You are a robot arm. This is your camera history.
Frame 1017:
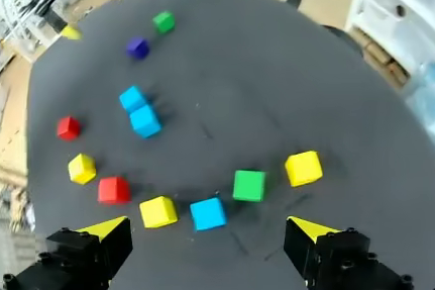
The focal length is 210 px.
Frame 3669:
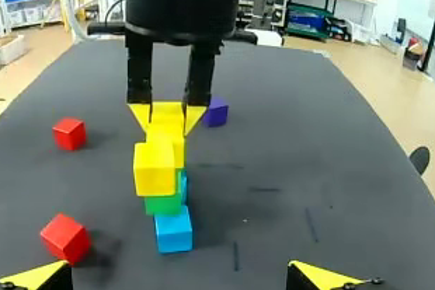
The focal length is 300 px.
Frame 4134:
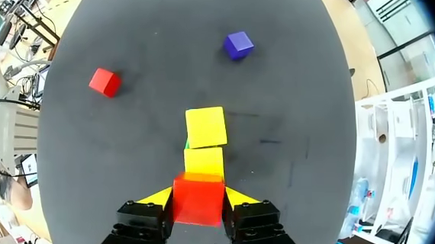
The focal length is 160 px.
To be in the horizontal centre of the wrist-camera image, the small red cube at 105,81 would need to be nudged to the right.
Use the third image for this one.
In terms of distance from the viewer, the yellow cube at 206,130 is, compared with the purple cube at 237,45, closer.
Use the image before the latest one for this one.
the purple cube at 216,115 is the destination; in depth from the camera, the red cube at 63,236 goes farther
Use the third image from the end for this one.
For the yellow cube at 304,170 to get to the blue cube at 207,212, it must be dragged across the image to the left.
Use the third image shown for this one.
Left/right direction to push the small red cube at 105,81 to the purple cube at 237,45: right.
